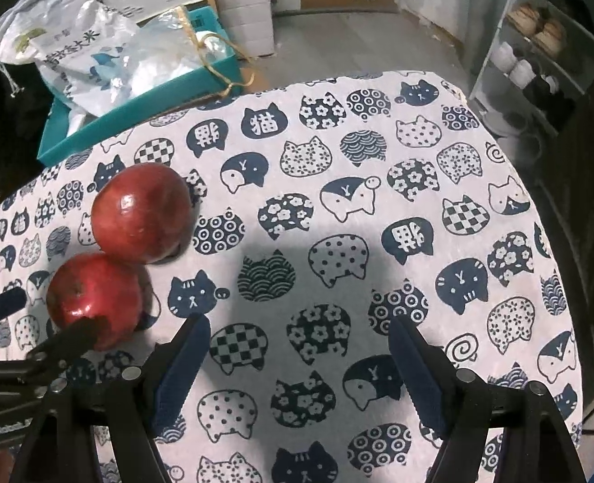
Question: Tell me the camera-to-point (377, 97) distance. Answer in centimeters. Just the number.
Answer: 22.5

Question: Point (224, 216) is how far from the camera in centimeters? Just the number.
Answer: 20.8

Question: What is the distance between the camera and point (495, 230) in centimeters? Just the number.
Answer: 16.7

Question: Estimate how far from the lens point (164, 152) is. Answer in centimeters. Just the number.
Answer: 22.0

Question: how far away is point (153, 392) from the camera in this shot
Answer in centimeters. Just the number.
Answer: 6.5

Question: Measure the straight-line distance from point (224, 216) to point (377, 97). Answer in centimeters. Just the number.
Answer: 17.4

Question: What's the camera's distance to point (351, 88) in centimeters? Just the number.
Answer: 22.6

